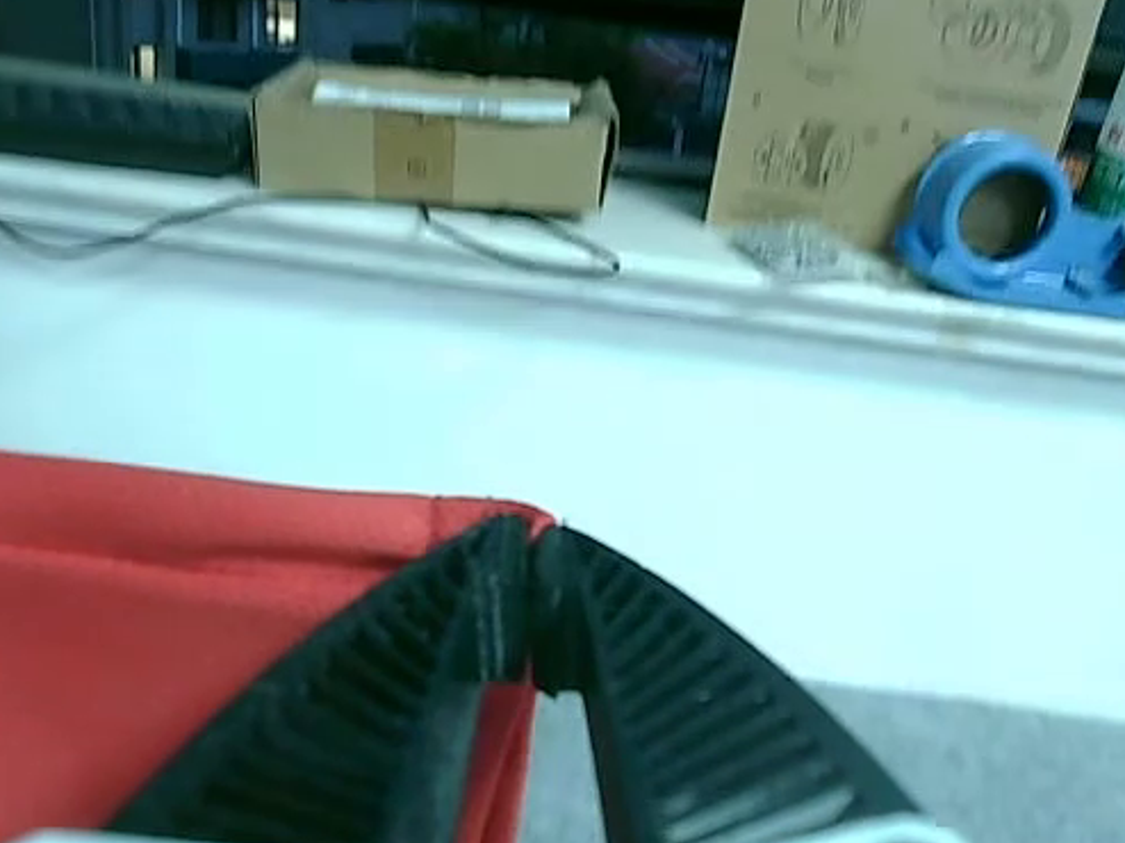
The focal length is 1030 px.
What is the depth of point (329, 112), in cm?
55.4
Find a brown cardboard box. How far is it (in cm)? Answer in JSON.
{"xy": [431, 131], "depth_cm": 55.9}
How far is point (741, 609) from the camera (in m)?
0.63
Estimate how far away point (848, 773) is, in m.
0.09
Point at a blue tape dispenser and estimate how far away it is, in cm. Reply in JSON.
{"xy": [1044, 226], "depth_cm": 55.5}
